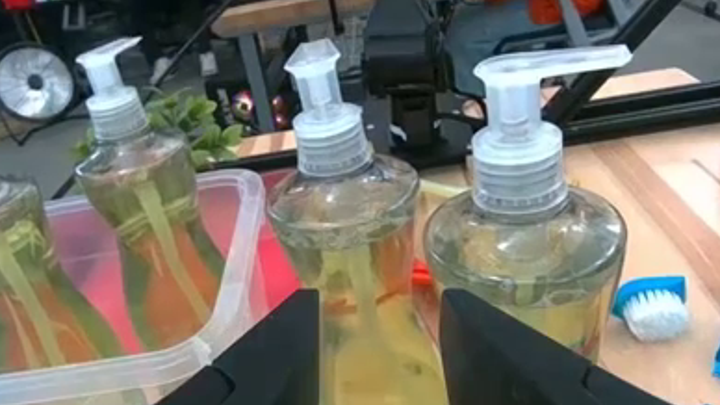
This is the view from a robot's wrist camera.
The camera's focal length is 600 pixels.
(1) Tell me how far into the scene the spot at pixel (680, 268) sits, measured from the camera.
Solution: around 458 millimeters
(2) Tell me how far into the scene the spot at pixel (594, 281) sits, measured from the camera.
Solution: around 174 millimeters
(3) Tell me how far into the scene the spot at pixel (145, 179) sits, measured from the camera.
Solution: around 316 millimeters
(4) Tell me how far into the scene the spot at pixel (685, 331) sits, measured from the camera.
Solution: around 400 millimeters
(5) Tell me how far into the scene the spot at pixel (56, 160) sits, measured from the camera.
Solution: around 3328 millimeters
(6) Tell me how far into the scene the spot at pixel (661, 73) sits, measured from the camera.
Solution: around 769 millimeters
